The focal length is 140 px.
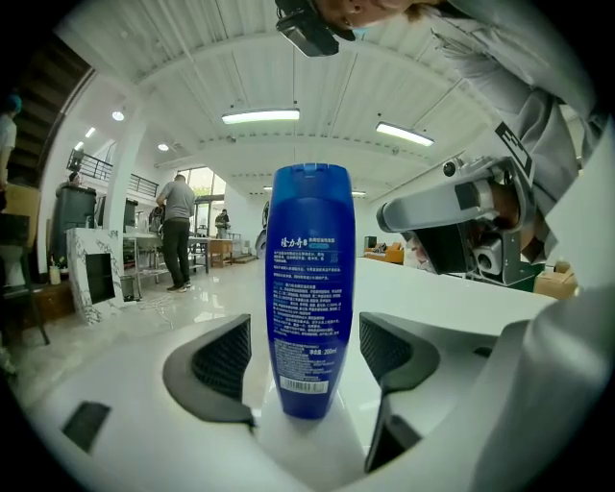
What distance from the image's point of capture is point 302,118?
2.069 meters

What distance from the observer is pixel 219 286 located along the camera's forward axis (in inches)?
79.83

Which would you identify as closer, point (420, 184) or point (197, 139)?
point (197, 139)

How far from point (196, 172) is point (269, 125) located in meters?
5.838

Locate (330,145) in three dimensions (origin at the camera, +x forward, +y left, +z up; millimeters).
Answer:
(2606, -457, 1990)

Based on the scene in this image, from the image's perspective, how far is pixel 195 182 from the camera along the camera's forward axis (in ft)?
18.312

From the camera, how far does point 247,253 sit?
543.0cm

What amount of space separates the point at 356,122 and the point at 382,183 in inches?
118.82

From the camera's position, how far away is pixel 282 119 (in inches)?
82.02

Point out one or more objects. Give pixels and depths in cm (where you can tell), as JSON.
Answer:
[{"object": "hall", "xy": [176, 231], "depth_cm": 154.2}, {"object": "blue bottle", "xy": [310, 287]}]

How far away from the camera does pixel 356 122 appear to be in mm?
2065

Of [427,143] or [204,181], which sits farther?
[204,181]

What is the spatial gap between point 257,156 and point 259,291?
10.463 ft

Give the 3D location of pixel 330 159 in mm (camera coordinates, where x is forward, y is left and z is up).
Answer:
(3405, -579, 2172)

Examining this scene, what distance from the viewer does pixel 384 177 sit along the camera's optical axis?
4107 millimetres

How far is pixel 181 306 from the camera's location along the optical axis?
1.200m

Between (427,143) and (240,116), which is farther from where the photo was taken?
(427,143)

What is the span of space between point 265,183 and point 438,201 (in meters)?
5.044
